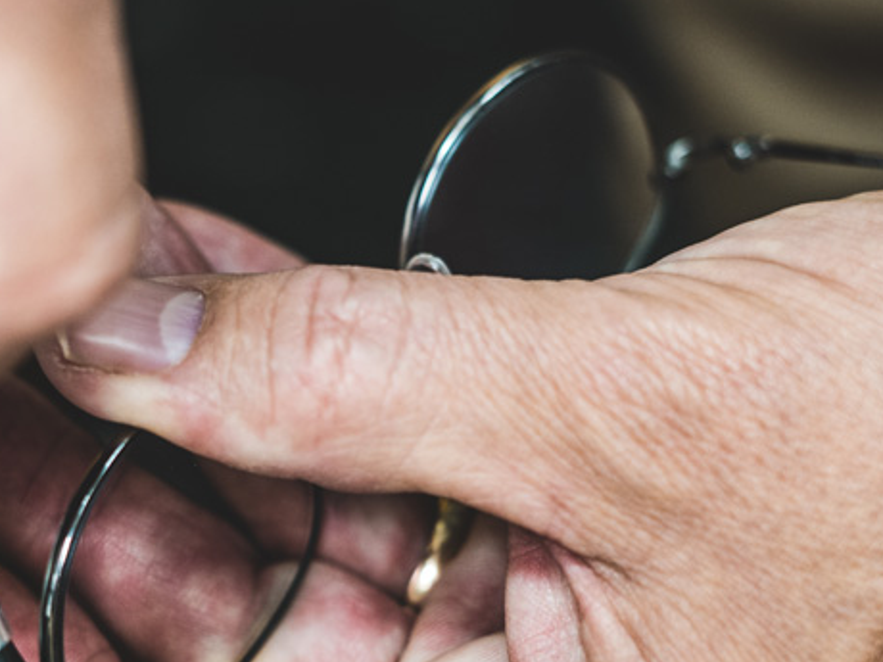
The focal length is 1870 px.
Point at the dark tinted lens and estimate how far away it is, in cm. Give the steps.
Location: (540, 177)
Edge pixels: (402, 252), (644, 121)
Apparent size = sqrt((644 - 402)^2 + (252 - 121)^2) = 275 px
Actual size ≈ 3.6 cm
Depth = focal length * actual size / apparent size = 1870 * 3.6 / 275 = 24.5 cm
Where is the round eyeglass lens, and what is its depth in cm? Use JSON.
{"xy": [167, 590], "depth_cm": 22.9}
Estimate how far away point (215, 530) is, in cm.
23.5
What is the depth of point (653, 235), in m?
0.259
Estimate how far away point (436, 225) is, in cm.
23.0
